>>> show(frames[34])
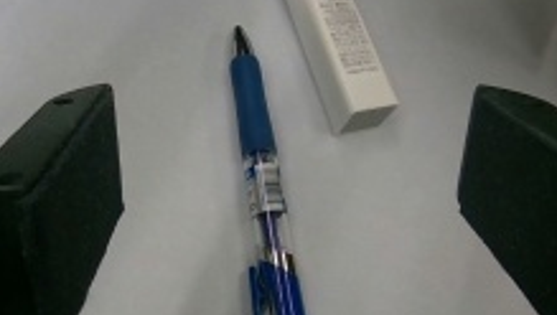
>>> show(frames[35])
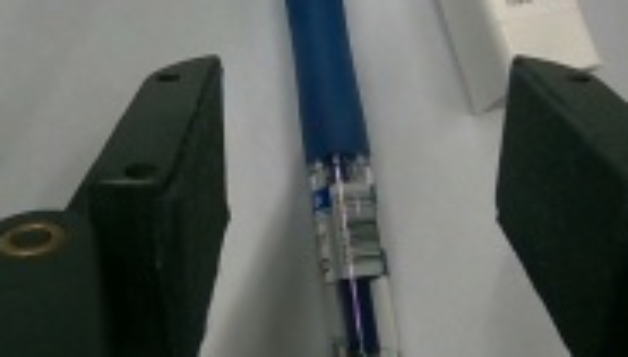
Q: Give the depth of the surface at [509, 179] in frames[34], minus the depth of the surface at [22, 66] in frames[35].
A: -1.4 inches.
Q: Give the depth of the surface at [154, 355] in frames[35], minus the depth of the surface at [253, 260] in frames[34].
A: -3.8 inches.
